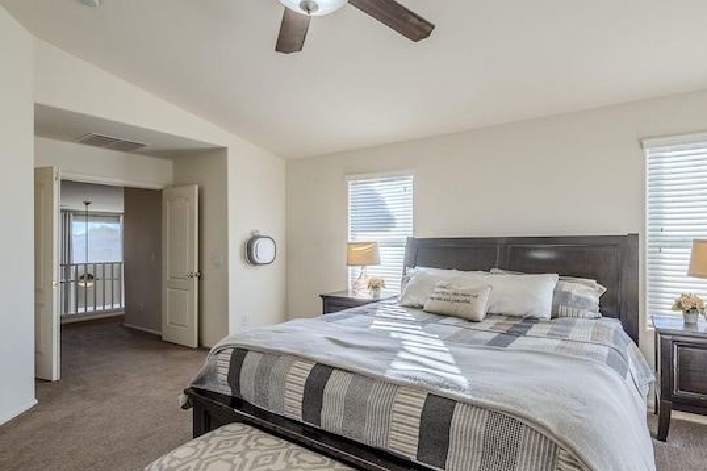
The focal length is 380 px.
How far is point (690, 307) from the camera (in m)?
2.549
